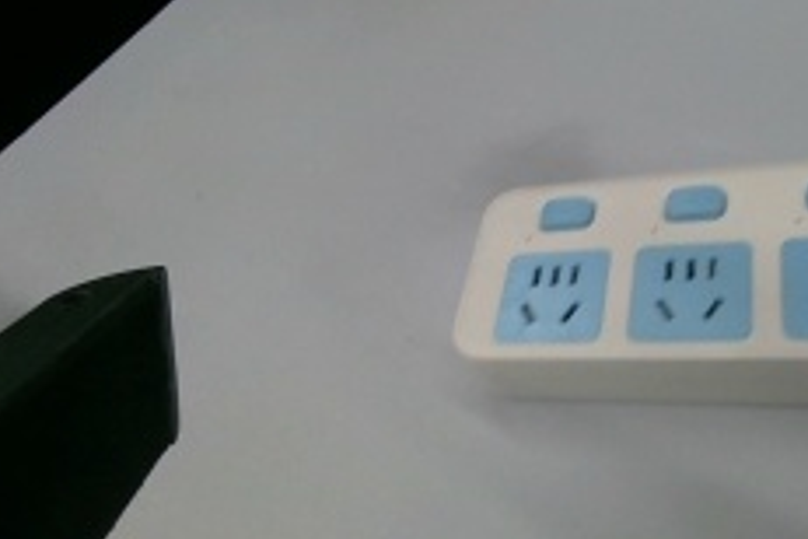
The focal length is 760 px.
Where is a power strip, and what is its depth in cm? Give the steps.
Position in the image: (715, 285)
Edge pixels: (757, 169), (778, 399)
Apparent size = √((778 − 757)² + (399 − 169)²) = 231 px
Physical size ≈ 7.1 cm
Distance from the camera = focal length × physical size ÷ apparent size = 760 × 7.1 ÷ 231 = 23.4 cm
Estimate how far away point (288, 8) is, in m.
0.506
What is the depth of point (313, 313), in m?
0.317
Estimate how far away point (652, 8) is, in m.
0.356
